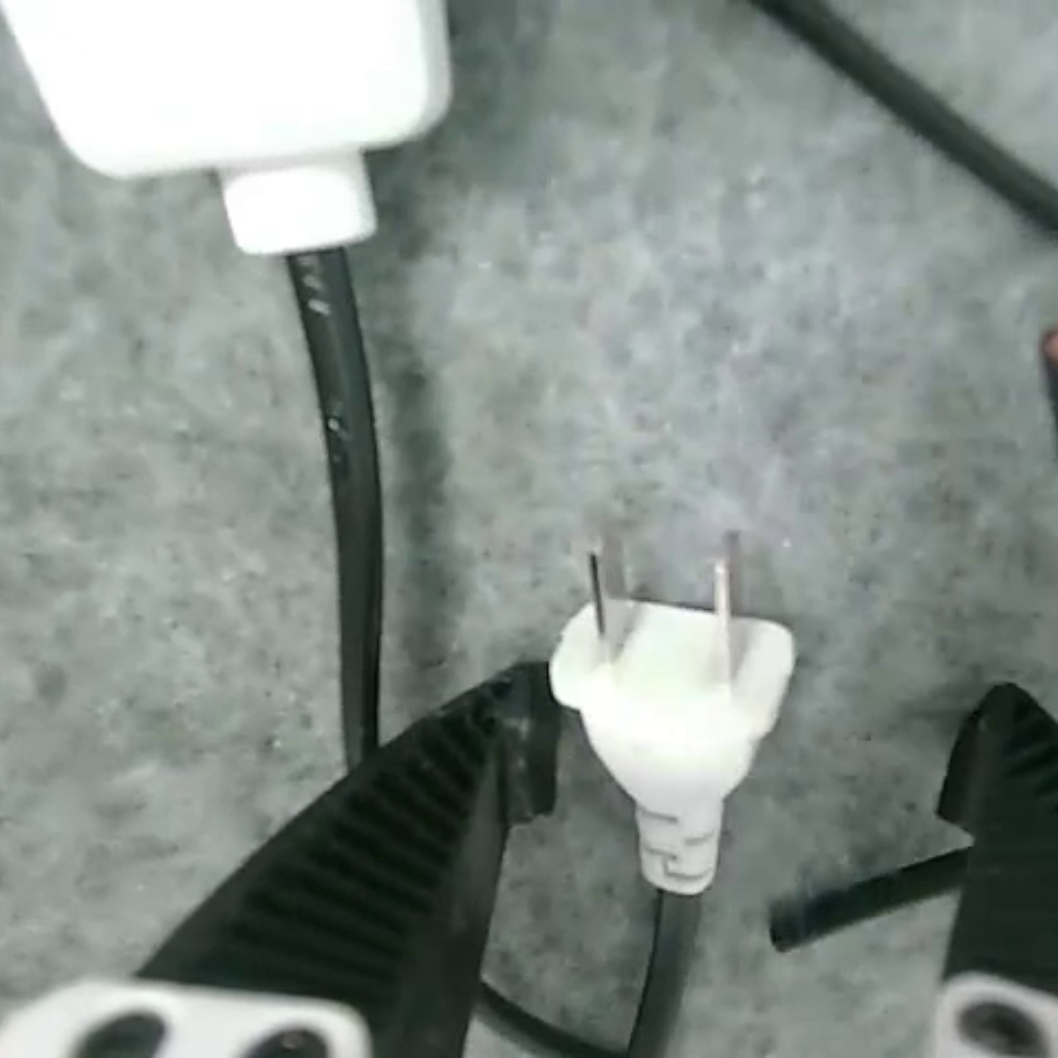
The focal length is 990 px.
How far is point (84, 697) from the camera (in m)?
0.113
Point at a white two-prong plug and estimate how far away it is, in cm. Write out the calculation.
Pixel: (675, 688)
Edge pixels: (552, 659), (761, 735)
Size in the image = √((761 - 552)² + (735 - 659)²) = 222 px
True size ≈ 2.4 cm
Depth = focal length · true size / size in the image = 990 · 2.4 / 222 = 10.7 cm
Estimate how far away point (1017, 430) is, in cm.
10.6
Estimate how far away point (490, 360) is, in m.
0.099
